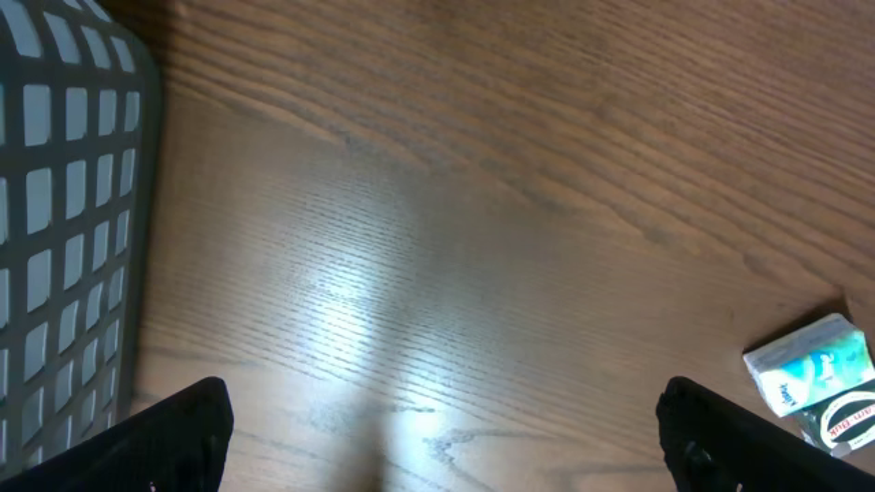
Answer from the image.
To grab the green packet seen at (812, 364), do I steer left or right?
Answer: Right
Compute the distance along the gripper's forward axis from the finger tips to the green packet seen at (812, 364).
Answer: 0.184 m
